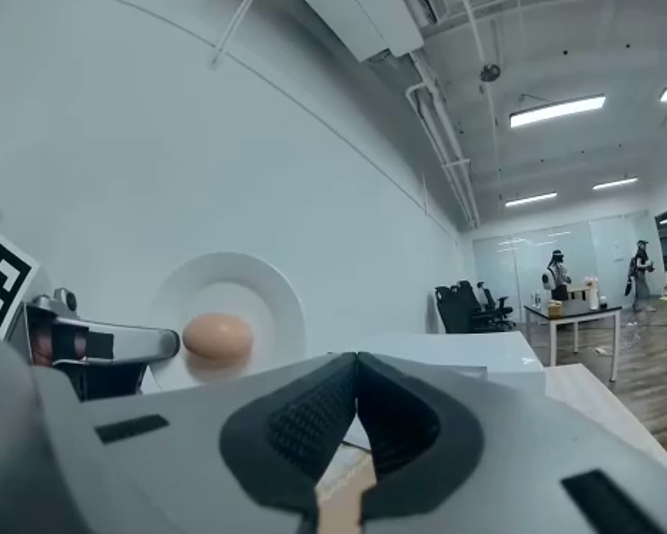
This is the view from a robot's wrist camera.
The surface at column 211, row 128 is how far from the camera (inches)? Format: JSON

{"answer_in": 25.0}

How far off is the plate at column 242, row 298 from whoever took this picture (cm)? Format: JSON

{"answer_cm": 19.9}

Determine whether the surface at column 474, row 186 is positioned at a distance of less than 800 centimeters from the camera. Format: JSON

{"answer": true}

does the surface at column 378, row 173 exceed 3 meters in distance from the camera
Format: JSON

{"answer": false}

